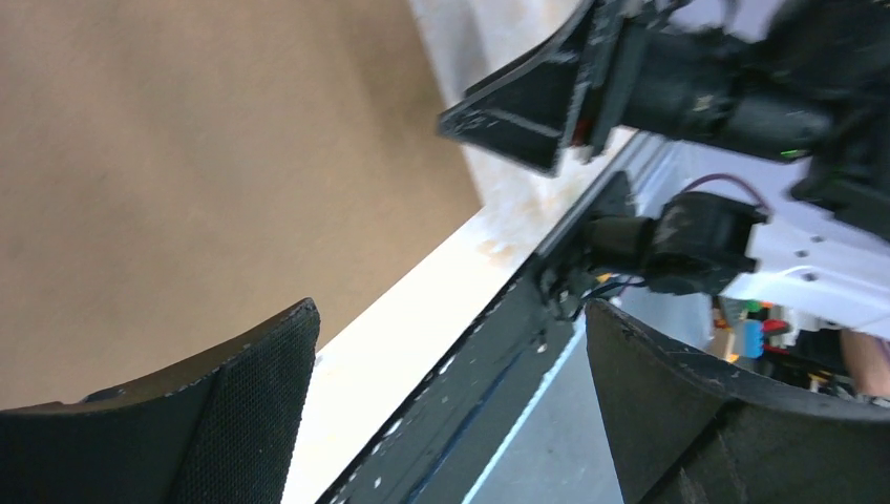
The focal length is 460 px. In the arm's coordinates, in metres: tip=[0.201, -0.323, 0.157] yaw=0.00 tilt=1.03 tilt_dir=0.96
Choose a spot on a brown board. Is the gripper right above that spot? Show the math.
Brown board: at (233, 179)
Spot straight below the gripper: (273, 267)
Gap right in the picture ≈ -0.020 m
Gap up in the picture ≈ 0.048 m
Picture right, in the arm's axes = (cos(yaw), sin(yaw)) = (cos(0.00), sin(0.00)) = (1.000, 0.000)
Picture up, in the arm's axes = (-sin(yaw), cos(yaw)) = (0.000, 1.000)
Move = gap right * picture right + gap up * picture up = -0.020 * (1.000, 0.000) + 0.048 * (0.000, 1.000) = (-0.020, 0.048) m
Goal = tip + move = (0.201, -0.323) + (-0.020, 0.048) = (0.181, -0.275) m
Distance to move = sqrt((-0.020)^2 + 0.048^2) = 0.052 m
Lined up (within 0.02 m)? 0.052 >= 0.02, so no
